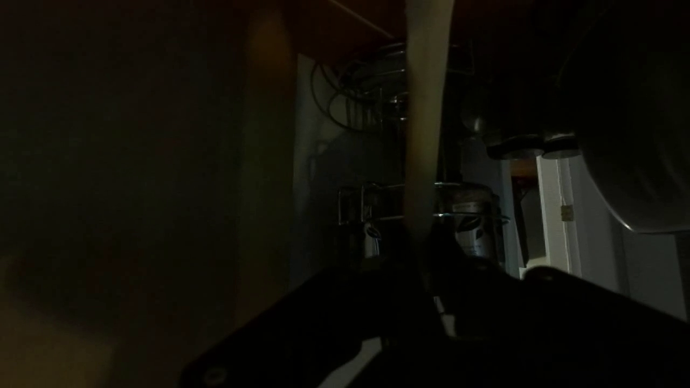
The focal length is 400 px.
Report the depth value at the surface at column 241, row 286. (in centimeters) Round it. 23 cm
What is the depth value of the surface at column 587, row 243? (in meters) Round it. 1.13 m
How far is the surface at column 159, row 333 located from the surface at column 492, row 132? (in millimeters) 384 mm
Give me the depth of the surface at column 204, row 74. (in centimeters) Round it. 24 cm
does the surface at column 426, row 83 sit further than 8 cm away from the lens yep
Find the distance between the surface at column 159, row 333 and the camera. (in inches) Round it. 8 in
